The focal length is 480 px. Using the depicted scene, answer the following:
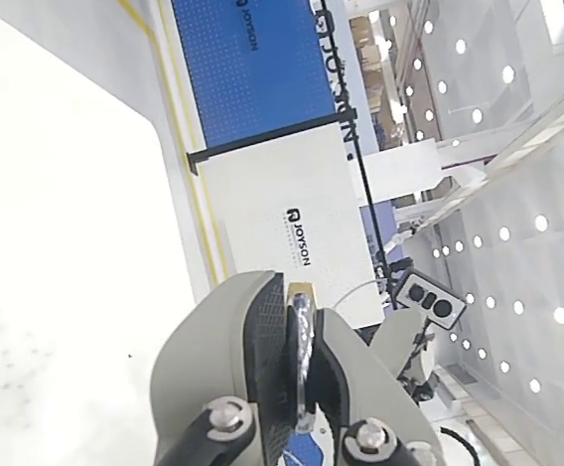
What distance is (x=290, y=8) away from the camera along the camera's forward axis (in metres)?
3.496

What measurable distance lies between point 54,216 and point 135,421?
230mm

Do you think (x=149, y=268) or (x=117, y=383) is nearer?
(x=117, y=383)

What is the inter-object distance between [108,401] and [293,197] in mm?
3043

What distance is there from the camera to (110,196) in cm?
58.0

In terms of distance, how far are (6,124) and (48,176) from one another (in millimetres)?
57

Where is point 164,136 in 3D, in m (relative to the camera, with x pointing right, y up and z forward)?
(-0.726, 0.585, 3.136)

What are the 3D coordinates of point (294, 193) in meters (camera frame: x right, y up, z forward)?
(0.091, 0.271, 3.460)

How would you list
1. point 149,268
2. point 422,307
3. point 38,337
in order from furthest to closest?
point 149,268 → point 422,307 → point 38,337

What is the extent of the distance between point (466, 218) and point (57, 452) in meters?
10.433

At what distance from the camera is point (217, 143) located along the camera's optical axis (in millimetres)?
3565

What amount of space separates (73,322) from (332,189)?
10.014 ft

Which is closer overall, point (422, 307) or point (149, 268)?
point (422, 307)

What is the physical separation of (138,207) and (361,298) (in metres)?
2.863

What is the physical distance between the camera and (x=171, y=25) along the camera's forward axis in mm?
3623

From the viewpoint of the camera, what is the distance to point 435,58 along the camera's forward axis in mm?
9425

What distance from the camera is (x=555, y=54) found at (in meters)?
7.221

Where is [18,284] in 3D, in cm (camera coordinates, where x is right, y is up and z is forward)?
(-20.5, -4.0, 37.5)

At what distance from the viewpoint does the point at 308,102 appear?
3459 millimetres

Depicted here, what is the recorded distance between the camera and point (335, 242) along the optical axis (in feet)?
11.168

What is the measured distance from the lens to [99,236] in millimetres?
528

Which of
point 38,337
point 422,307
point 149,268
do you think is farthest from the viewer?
point 149,268

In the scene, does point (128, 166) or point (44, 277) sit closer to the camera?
point (44, 277)
